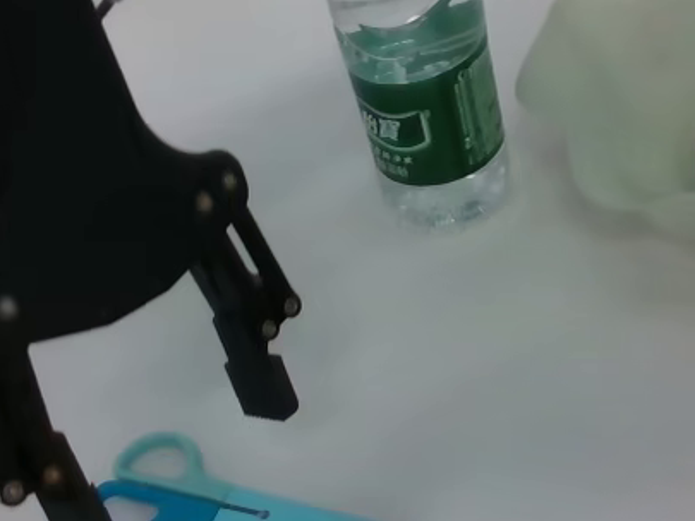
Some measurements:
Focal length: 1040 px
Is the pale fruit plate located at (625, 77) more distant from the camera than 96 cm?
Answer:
no
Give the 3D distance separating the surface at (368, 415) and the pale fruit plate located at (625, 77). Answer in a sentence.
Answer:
I'd say 19.9 cm.
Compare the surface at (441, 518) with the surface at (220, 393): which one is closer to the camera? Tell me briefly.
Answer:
Looks like the surface at (441, 518).
